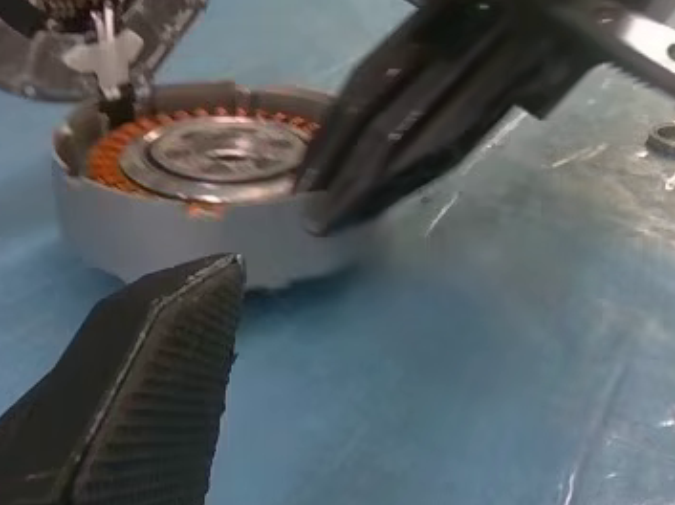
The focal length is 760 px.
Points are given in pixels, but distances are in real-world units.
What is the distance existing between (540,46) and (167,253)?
0.104 meters

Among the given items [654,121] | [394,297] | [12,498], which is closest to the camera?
[12,498]

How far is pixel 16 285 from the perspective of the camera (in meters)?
0.227

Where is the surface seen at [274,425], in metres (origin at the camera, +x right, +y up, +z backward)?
(-0.014, -0.039, -0.176)

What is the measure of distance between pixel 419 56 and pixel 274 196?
0.051 m

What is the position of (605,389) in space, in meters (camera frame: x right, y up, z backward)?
(0.065, -0.033, -0.179)

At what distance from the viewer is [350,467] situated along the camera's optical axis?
0.165m

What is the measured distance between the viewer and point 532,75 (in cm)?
18.0

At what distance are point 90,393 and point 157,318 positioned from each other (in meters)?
0.012

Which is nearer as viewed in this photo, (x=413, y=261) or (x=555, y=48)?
(x=555, y=48)

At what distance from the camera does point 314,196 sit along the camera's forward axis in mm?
189

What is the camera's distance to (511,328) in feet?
0.652

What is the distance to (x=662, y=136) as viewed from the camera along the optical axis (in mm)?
285

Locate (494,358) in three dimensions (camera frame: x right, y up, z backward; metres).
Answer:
(0.040, -0.027, -0.190)

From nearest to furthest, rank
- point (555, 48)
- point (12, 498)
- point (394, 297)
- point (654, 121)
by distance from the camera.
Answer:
point (12, 498) < point (555, 48) < point (394, 297) < point (654, 121)

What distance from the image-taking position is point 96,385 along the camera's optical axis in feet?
0.234

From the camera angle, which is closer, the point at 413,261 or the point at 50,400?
the point at 50,400

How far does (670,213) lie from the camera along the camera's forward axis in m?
0.241

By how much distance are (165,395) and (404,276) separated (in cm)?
14.5

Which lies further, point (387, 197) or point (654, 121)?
point (654, 121)

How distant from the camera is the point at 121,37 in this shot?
0.233 metres

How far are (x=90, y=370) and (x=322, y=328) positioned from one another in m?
0.130

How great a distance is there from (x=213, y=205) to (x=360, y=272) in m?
0.052
